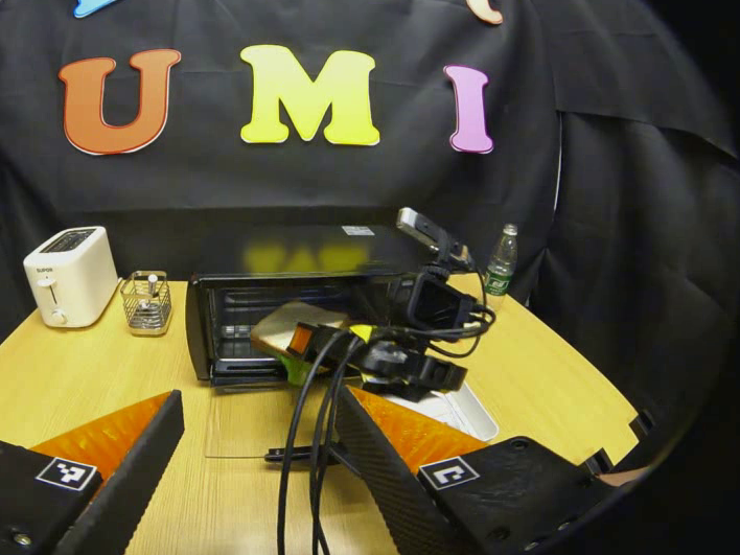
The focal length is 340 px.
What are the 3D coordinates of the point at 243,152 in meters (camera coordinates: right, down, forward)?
(-0.257, -0.307, 0.628)

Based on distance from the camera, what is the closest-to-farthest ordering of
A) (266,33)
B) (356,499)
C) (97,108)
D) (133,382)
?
(356,499), (133,382), (97,108), (266,33)

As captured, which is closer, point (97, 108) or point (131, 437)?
point (131, 437)

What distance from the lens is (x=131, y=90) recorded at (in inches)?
18.36

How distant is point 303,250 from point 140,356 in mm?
311

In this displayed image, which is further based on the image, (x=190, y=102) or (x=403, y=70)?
(x=403, y=70)

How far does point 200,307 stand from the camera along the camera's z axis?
33.1cm

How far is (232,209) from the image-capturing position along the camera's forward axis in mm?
662

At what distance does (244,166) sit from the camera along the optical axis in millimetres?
640

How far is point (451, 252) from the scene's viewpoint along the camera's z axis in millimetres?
380

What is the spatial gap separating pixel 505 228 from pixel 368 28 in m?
0.612

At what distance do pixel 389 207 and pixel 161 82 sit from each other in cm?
62.6

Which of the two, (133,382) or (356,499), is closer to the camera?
(356,499)

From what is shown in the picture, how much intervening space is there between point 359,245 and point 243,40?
0.582 m

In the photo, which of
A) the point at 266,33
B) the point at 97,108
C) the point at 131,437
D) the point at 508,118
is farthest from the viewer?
the point at 508,118

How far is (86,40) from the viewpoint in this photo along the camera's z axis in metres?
0.349

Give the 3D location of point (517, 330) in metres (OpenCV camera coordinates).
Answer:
(0.316, 0.125, 0.643)

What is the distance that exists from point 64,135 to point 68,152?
4.9 centimetres

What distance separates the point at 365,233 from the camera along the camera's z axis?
528mm

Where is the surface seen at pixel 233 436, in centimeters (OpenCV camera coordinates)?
(-14.3, 21.8, 33.0)

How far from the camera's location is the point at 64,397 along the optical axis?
0.908 ft

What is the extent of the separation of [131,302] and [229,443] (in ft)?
1.013

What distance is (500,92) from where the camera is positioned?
786 mm
